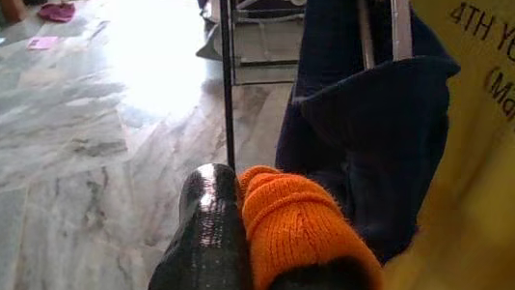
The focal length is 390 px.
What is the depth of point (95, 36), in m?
1.836
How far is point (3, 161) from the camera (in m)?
1.221
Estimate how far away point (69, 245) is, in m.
0.980
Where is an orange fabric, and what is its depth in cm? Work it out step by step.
Pixel: (297, 221)
Opposite edges: (250, 248), (357, 236)
Size in the image = sqrt((357 - 250)^2 + (248 - 236)^2) = 108 px
Physical size: about 1.7 cm
Distance = focal length * physical size / size in the image = 390 * 1.7 / 108 = 6.1 cm
